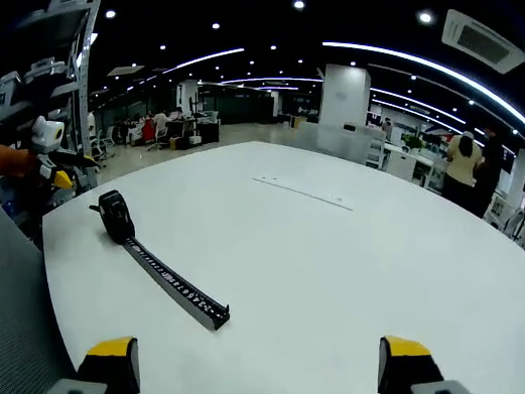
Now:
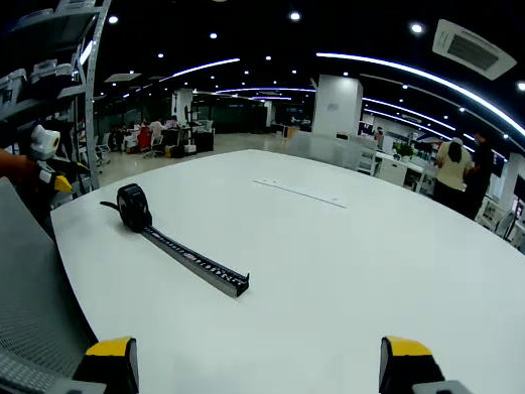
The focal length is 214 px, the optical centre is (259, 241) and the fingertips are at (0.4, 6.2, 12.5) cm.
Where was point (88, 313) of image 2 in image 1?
[67, 342]
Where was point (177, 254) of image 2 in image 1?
[156, 273]
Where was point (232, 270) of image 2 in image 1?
[211, 298]
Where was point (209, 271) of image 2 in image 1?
[186, 298]
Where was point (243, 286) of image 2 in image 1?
[222, 318]
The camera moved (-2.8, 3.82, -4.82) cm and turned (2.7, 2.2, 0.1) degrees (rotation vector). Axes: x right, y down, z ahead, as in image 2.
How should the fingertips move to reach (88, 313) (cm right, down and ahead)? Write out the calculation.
In image 1: (67, 342)
Lens distortion: too large to triangulate
Estimated depth ≈ 20.0 cm
Right of the camera ≈ -22.4 cm
Down from the camera ≈ 9.5 cm
From the fingertips = (right, down, depth) - fingertips = (-22.4, 9.5, 20.0) - (0.4, 6.2, 12.5) = (-22.8, 3.3, 7.5) cm
Between the fingers? no
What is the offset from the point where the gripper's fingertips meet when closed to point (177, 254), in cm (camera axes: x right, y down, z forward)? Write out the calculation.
In image 1: (156, 273)
Lens distortion: too large to triangulate
Estimated depth ≈ 31.2 cm
Right of the camera ≈ -12.6 cm
Down from the camera ≈ 2.0 cm
From the fingertips = (right, down, depth) - fingertips = (-12.6, 2.0, 31.2) - (0.4, 6.2, 12.5) = (-13.0, -4.2, 18.7) cm
Between the fingers? no
